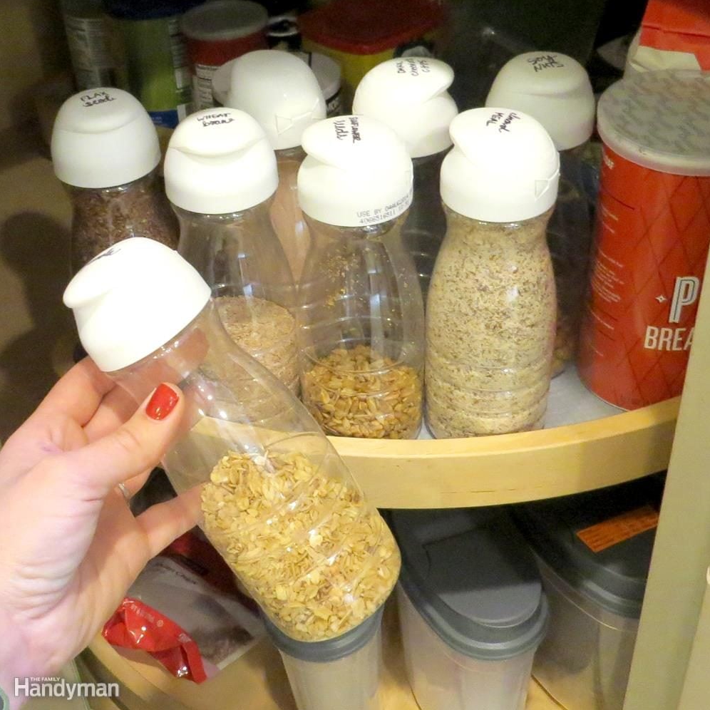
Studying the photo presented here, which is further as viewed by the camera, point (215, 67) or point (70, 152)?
point (215, 67)

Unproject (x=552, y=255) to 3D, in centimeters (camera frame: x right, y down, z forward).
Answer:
(15, -8, 68)

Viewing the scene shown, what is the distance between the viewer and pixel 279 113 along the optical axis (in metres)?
0.57

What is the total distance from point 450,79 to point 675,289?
195mm

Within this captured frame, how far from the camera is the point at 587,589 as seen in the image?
730 millimetres

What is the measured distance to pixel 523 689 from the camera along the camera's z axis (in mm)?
788

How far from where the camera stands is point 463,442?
564 mm

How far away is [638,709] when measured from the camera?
62 cm

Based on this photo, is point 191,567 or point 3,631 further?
point 191,567

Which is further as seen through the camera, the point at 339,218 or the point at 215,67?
the point at 215,67

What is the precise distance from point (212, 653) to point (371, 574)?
0.33 meters

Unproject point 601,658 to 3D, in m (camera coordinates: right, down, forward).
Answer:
(0.22, 0.27, 0.77)

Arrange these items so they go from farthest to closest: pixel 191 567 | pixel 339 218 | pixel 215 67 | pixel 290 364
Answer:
1. pixel 191 567
2. pixel 215 67
3. pixel 290 364
4. pixel 339 218

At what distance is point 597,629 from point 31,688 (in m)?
0.46

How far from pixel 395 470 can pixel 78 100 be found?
0.32 m

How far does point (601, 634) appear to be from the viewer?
2.46ft

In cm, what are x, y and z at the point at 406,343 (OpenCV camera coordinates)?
(4, -1, 62)

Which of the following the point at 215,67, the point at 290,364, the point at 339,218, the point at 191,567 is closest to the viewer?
the point at 339,218

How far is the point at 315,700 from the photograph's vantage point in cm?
75

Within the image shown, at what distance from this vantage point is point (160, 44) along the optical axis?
2.55 feet

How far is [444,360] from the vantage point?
0.57 meters

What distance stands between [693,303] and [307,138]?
26cm

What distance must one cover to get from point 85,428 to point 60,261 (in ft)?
1.06
